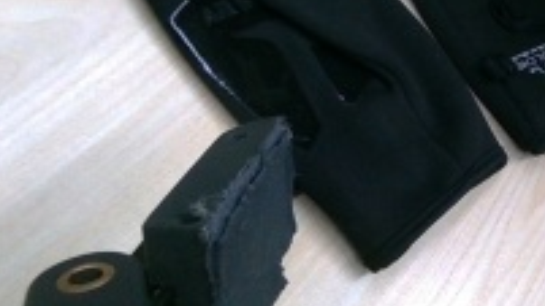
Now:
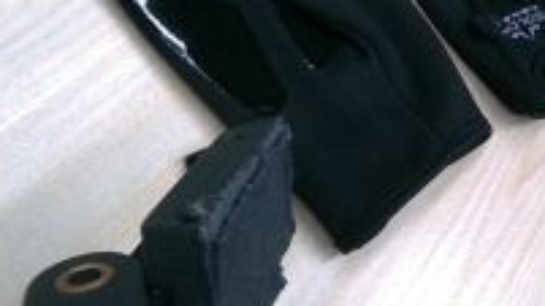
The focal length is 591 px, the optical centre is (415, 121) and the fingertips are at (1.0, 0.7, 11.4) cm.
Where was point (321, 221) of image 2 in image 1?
[352, 242]
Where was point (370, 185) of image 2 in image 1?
[396, 209]
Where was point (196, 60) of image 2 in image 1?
[240, 95]
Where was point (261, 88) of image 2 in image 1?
[299, 119]
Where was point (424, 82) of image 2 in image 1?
[445, 114]
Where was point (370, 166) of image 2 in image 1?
[396, 192]
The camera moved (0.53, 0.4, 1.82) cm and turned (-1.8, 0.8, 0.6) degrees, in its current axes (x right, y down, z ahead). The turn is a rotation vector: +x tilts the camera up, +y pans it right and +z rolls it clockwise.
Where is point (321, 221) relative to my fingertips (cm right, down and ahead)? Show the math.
Same point in image 1: (352, 242)
Lens distortion: small
Without the rotation = (352, 242) rotated by (1.8, -0.8, -0.6) degrees = (345, 224)
Parallax in x = 345 - 321 = 24 px
Pixels from centre = 345 - 415 = -70 px
Depth = (focal length * move right - pixels from centre * move ahead) / parallax = (591 * 0.53 - (-70) * 1.82) / 24 = (313.23 - (-127.4)) / 24 = 440.63 / 24 = 18.4 cm
Right of the camera = (x - centre x) * depth / focal length = (321 - 415) * 18.4 / 591 = -2.9 cm
Down from the camera = (y - centre y) * depth / focal length = (221 - 121) * 18.4 / 591 = 3.1 cm
Offset = (right, down, depth) - fingertips = (-2.9, 3.1, 18.4) - (1.0, 0.7, 11.4) = (-3.9, 2.4, 7.0) cm
Between the fingers? no
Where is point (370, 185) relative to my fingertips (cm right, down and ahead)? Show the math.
Same point in image 1: (396, 209)
Lens distortion: small
Without the rotation = (396, 209) rotated by (1.8, -0.8, -0.6) degrees = (389, 190)
Parallax in x = 389 - 370 = 19 px
Pixels from centre = 389 - 415 = -26 px
Depth = (focal length * move right - pixels from centre * move ahead) / parallax = (591 * 0.53 - (-26) * 1.82) / 19 = (313.23 - (-47.32)) / 19 = 360.55 / 19 = 19.0 cm
Right of the camera = (x - centre x) * depth / focal length = (370 - 415) * 19.0 / 591 = -1.4 cm
Down from the camera = (y - centre y) * depth / focal length = (185 - 121) * 19.0 / 591 = 2.1 cm
Offset = (right, down, depth) - fingertips = (-1.4, 2.1, 19.0) - (1.0, 0.7, 11.4) = (-2.4, 1.4, 7.6) cm
Between the fingers? no
